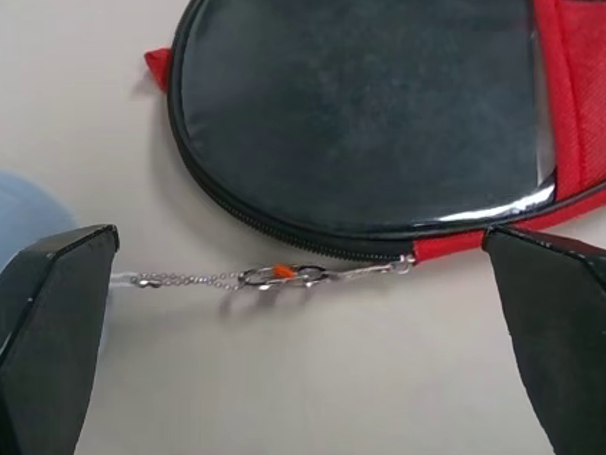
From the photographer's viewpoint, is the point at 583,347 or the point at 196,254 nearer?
the point at 583,347

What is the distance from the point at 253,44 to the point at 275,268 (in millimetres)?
97

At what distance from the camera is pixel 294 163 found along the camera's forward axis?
215mm

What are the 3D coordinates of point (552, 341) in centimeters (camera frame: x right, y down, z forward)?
(3.7, 1.7, 8.7)

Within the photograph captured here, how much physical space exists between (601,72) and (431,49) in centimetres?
6.2

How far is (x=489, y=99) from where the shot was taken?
21.8 cm

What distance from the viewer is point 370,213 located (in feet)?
0.673

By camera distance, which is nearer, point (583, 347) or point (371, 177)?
point (583, 347)

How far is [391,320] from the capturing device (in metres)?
0.202

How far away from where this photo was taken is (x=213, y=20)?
0.785ft

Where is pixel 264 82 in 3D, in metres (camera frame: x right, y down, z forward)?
(-0.016, -0.060, 0.229)

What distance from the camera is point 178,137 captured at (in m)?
0.228

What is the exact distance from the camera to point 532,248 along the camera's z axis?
0.094 metres

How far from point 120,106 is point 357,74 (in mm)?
106

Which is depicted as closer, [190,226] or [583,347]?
[583,347]

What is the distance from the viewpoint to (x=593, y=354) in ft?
0.253

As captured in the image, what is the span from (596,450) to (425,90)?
167 mm
